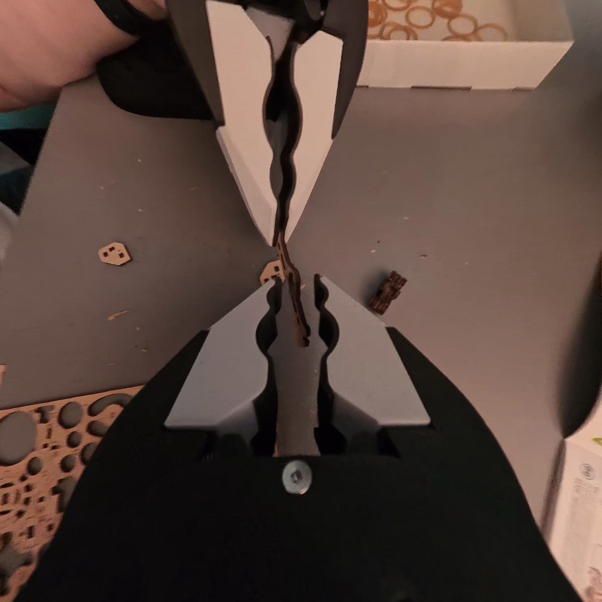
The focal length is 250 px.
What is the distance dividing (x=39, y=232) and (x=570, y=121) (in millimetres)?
449

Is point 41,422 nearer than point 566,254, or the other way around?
point 41,422

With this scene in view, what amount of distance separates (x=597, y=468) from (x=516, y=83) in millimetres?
302

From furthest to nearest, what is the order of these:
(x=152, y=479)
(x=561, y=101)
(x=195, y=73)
(x=561, y=101) > (x=195, y=73) > (x=152, y=479)

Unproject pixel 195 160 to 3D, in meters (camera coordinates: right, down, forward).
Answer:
(-0.088, -0.117, 0.211)

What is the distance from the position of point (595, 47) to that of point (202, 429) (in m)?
0.442

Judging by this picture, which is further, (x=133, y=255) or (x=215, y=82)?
(x=133, y=255)

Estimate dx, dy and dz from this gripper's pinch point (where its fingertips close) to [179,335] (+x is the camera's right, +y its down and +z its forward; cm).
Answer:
(-8.4, 3.8, 2.5)

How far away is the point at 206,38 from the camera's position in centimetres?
10.1

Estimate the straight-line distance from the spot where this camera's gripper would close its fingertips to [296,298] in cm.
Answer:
1.2

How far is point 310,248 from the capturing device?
0.193m

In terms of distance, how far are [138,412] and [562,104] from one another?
0.375 metres

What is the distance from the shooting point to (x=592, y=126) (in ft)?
0.715

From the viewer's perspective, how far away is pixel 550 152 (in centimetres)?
21.2

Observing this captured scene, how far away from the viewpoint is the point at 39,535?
0.146m

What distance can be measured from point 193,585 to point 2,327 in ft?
0.790

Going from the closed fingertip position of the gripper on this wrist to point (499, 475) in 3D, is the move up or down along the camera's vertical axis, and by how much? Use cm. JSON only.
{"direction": "down", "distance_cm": 5.0}

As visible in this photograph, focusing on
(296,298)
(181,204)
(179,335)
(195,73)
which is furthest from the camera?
(181,204)

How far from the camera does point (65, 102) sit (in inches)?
8.85

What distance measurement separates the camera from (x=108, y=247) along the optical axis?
190mm

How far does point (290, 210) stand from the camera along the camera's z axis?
0.145 meters

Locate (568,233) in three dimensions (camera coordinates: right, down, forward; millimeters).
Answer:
(207, -52, 196)

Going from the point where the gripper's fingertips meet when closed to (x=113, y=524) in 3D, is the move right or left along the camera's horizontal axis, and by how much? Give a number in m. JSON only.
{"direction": "left", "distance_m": 0.031}

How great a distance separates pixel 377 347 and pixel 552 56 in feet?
0.966

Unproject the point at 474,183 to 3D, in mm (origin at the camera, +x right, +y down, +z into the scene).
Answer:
(142, -96, 206)

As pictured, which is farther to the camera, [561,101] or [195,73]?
[561,101]

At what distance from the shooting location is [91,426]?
0.162m
